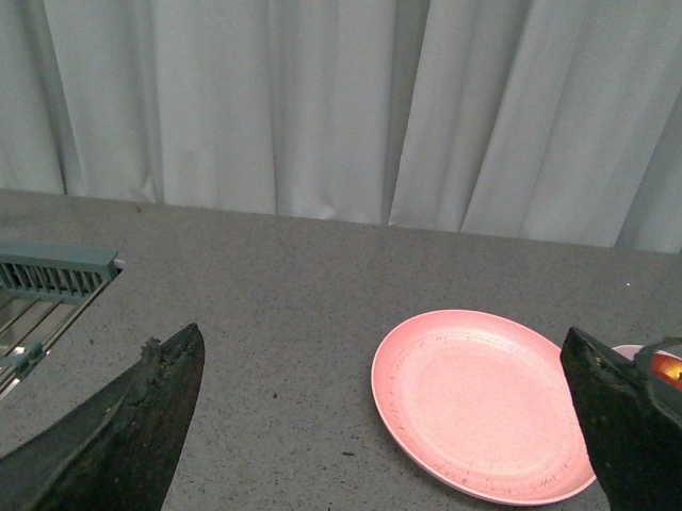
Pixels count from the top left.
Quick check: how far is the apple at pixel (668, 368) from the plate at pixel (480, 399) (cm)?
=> 17.5 cm
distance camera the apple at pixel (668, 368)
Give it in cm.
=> 39.7 cm
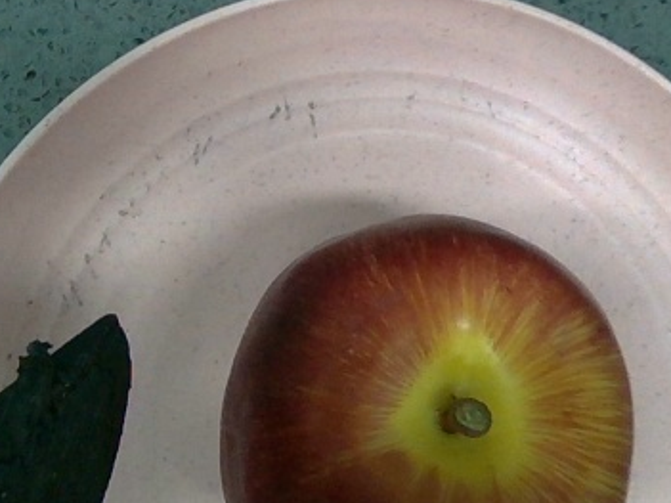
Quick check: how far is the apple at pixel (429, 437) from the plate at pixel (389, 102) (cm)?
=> 10.7 cm
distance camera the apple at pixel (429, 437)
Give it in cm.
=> 12.1 cm
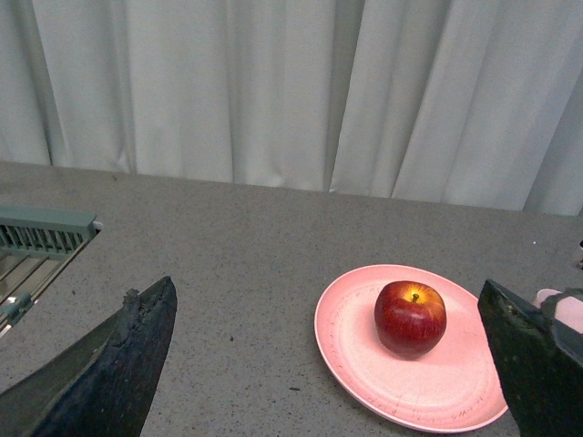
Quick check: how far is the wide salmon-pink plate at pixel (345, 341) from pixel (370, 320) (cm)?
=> 5.0 cm
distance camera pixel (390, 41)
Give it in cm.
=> 58.0 cm
